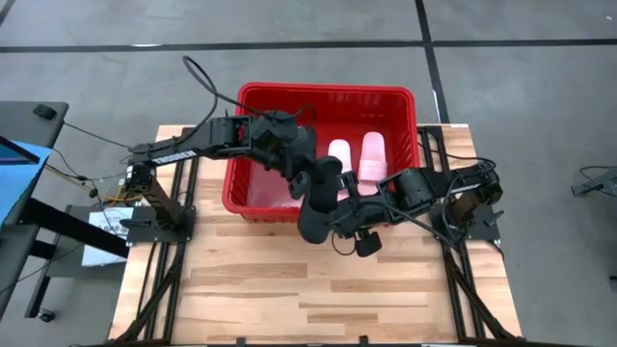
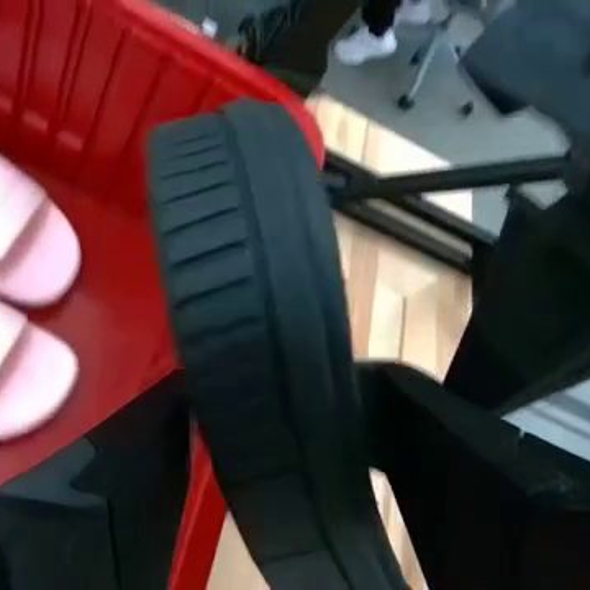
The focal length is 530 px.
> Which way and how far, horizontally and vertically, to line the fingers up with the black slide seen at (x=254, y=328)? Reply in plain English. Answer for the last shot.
Correction is 8 millimetres left and 25 millimetres up.
